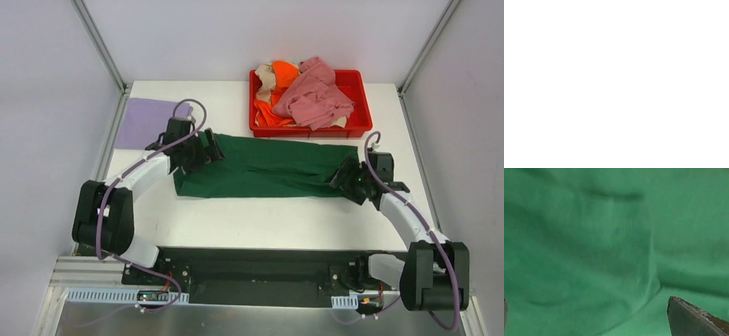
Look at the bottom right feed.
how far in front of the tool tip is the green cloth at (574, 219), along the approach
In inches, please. 3.5 inches
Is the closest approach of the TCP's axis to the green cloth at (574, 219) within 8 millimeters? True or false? false
